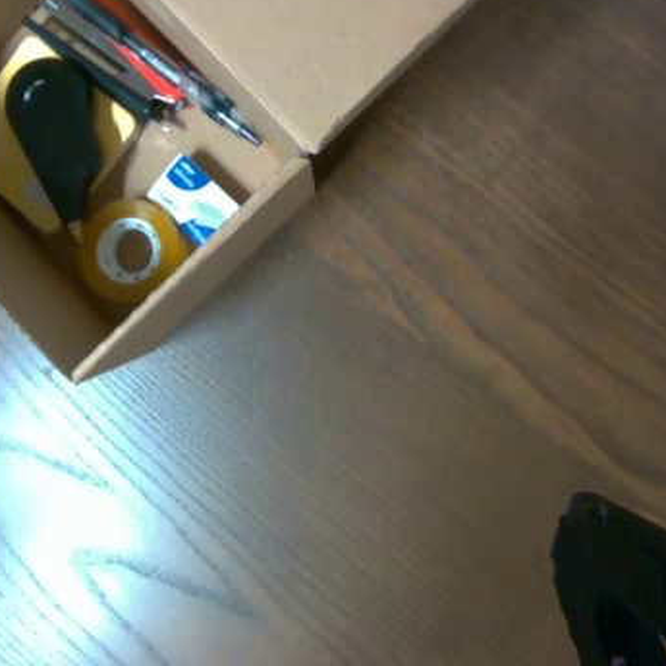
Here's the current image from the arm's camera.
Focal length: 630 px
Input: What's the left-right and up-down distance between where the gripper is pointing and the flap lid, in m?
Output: right by 0.024 m, up by 0.070 m
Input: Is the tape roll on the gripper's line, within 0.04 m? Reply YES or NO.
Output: NO
